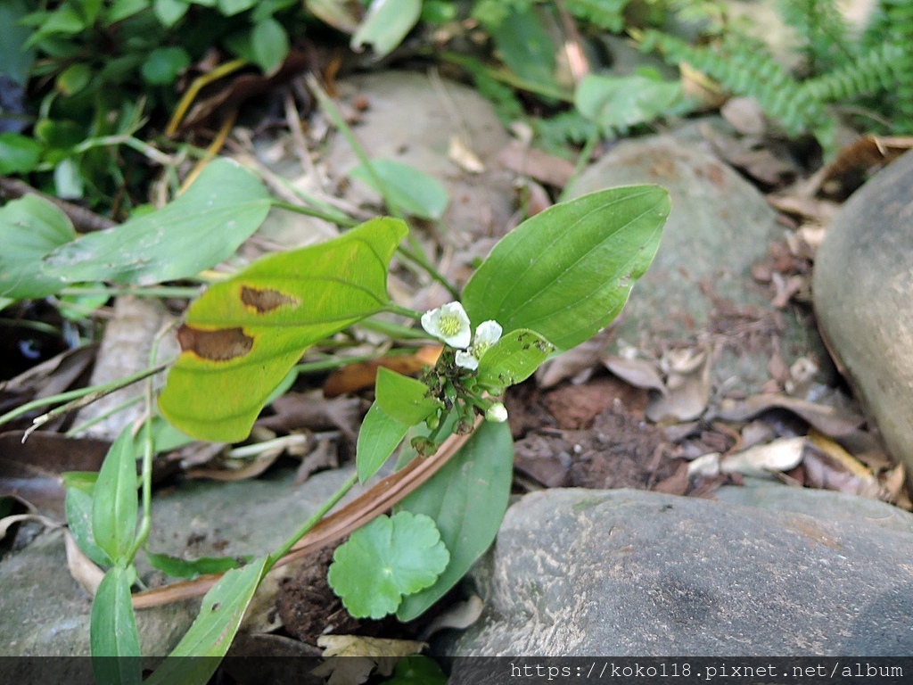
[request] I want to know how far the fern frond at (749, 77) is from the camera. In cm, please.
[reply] 38.6 centimetres
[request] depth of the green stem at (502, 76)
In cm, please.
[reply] 44.6 centimetres
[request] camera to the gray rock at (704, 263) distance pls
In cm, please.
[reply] 34.5 centimetres
